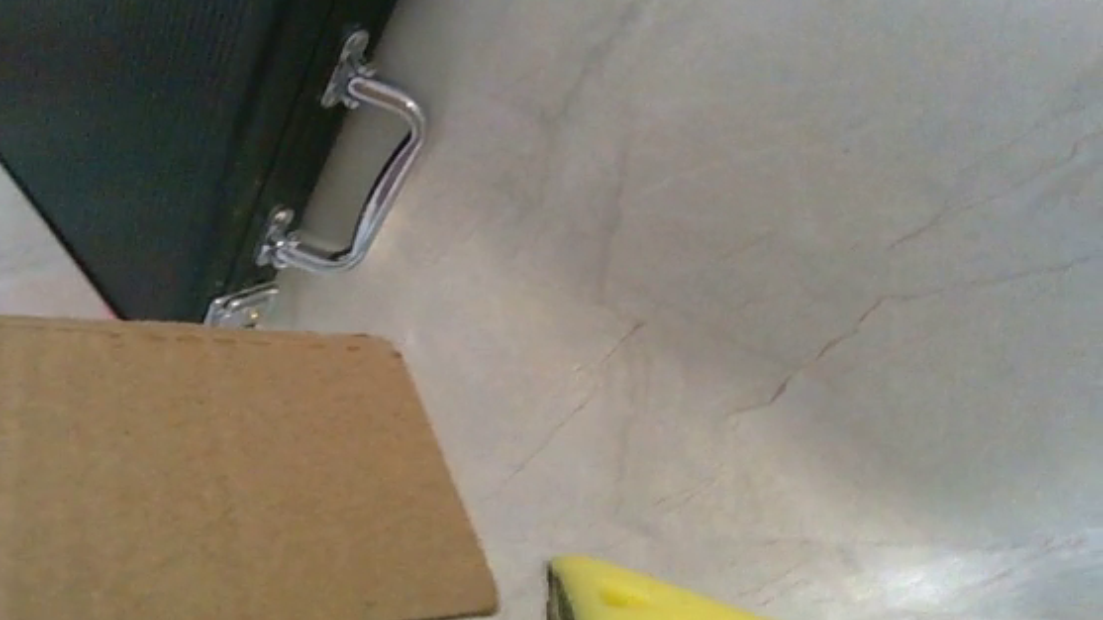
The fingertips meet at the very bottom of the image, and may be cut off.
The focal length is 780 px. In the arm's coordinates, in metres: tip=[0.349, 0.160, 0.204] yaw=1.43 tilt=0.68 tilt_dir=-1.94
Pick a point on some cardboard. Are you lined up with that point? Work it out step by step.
Cardboard: pixel (66, 492)
Going straight down, the gripper lands at: (861, 260)
Gap right in the image ≈ -0.014 m
Gap up in the image ≈ 0.027 m, ignoring height (the point only appears below the landing spot because of the viewpoint)
Image right, in the arm's axes = (cos(yaw), sin(yaw)) = (cos(1.43), sin(1.43)) = (0.140, 0.990)
Image up, in the arm's axes = (-sin(yaw), cos(yaw)) = (-0.990, 0.140)
Move = gap right × image right + gap up × image up = -0.014 × (0.140, 0.990) + 0.027 × (-0.990, 0.140) = (-0.029, -0.010) m
Target = tip + move = (0.349, 0.160) + (-0.029, -0.010) = (0.320, 0.150) m
Length of the move = √((-0.029)² + (-0.010)²) = 0.031 m
Lined up (within 0.02 m)? 0.031 ≥ 0.02, so no
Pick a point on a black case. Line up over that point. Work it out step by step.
Black case: pixel (167, 22)
Going straight down, the gripper lands at: (861, 260)
Gap right in the image ≈ -0.246 m
Gap up in the image ≈ 0.074 m
Image right, in the arm's axes = (cos(yaw), sin(yaw)) = (cos(1.43), sin(1.43)) = (0.140, 0.990)
Image up, in the arm's axes = (-sin(yaw), cos(yaw)) = (-0.990, 0.140)
Move = gap right × image right + gap up × image up = -0.246 × (0.140, 0.990) + 0.074 × (-0.990, 0.140) = (-0.108, -0.233) m
Target = tip + move = (0.349, 0.160) + (-0.108, -0.233) = (0.241, -0.073) m
Length of the move = √((-0.108)² + (-0.233)²) = 0.257 m
Lined up before moving (within 0.02 m)? 0.257 ≥ 0.02, so no
